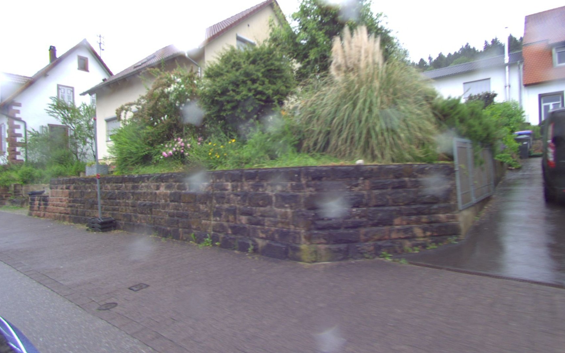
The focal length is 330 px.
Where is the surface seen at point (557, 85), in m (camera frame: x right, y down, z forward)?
(19.54, -6.28, 23.67)

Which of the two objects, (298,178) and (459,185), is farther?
(459,185)

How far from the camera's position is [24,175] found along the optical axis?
17.5 m

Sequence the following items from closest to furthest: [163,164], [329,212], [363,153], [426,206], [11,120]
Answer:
[329,212] < [426,206] < [363,153] < [163,164] < [11,120]

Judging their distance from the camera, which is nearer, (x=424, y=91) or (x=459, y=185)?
(x=459, y=185)

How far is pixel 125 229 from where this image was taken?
26.8 feet

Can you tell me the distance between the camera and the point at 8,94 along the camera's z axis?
22.6 m

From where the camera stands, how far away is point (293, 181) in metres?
5.25

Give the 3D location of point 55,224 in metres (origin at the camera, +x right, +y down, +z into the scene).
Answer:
(-7.23, 1.48, 10.30)

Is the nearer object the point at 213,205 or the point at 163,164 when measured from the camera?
the point at 213,205

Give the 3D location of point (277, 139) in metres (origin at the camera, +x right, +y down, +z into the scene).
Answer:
(-0.10, -0.71, 6.51)

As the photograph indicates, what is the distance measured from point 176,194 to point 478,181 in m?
6.13

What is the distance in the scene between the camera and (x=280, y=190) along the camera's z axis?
5.41 meters

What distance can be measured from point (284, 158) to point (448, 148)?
9.63ft

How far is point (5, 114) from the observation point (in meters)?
21.7

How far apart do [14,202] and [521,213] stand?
21.0 meters

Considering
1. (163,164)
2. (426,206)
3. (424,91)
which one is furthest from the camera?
(163,164)

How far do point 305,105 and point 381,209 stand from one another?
108 inches

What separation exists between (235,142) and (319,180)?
3125mm

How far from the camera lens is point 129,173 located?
31.4ft

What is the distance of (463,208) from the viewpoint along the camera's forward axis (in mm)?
5560

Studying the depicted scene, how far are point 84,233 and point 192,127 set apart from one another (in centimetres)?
387

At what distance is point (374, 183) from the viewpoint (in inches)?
207
